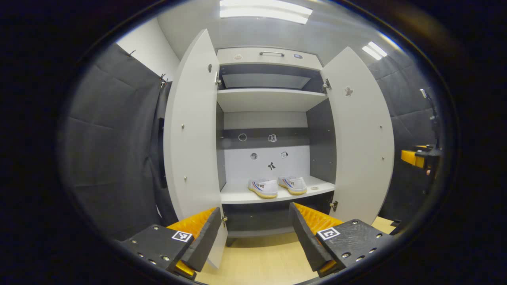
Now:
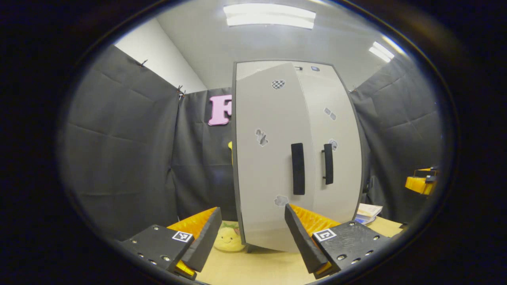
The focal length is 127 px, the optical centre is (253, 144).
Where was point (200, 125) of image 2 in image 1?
hidden
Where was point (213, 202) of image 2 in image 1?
hidden
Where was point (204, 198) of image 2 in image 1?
hidden
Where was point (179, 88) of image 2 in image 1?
[162, 76]
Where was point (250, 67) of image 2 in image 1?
[231, 52]
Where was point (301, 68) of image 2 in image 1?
[282, 54]
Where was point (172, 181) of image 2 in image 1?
[151, 171]
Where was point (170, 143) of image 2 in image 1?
[149, 131]
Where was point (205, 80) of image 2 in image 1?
hidden
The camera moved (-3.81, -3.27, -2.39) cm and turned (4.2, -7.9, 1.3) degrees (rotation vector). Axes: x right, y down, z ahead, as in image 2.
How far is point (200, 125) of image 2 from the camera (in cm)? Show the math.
Same point in image 1: hidden, so can't triangulate
Depth ≈ 110.5 cm
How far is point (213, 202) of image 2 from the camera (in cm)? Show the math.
Same point in image 1: hidden, so can't triangulate
Depth ≈ 95.5 cm
